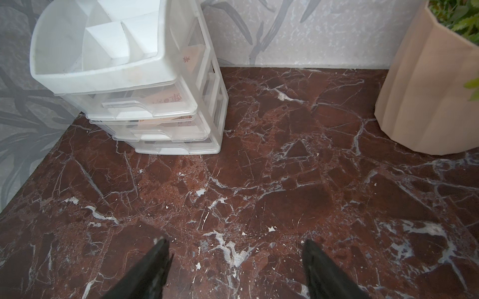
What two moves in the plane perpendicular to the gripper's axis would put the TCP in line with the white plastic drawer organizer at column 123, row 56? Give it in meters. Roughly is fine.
0.18 to the left and 0.09 up

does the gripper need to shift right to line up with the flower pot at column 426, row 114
yes

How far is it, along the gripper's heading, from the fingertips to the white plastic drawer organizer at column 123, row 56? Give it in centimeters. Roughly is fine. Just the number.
23

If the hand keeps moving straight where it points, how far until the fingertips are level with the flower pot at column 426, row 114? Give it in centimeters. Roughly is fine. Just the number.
18

